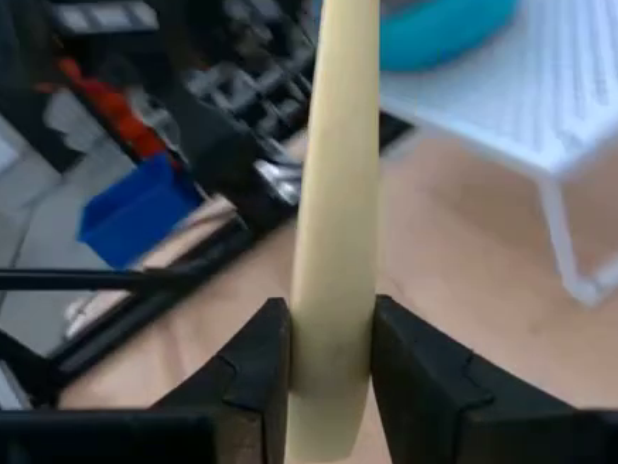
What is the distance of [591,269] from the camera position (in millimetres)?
360

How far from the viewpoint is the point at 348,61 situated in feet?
0.32

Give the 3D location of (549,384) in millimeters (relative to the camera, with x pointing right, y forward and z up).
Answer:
(163, 317, -103)

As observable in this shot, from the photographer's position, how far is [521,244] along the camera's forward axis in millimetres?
407

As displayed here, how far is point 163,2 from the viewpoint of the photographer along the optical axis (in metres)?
0.23

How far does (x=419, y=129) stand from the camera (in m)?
0.60

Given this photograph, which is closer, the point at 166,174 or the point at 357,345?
the point at 357,345

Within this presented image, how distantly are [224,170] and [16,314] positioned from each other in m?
2.82

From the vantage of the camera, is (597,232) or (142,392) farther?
(142,392)

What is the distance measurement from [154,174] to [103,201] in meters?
0.30

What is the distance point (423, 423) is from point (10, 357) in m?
0.61

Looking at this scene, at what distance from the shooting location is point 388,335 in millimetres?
86

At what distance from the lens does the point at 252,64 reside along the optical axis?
27.0 centimetres

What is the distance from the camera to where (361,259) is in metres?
0.10

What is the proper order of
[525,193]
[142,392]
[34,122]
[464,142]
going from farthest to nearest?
[34,122], [142,392], [525,193], [464,142]

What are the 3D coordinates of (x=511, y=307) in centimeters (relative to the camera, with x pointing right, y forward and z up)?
(15.9, 36.9, -6.0)

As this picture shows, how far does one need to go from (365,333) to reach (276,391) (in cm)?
3.6
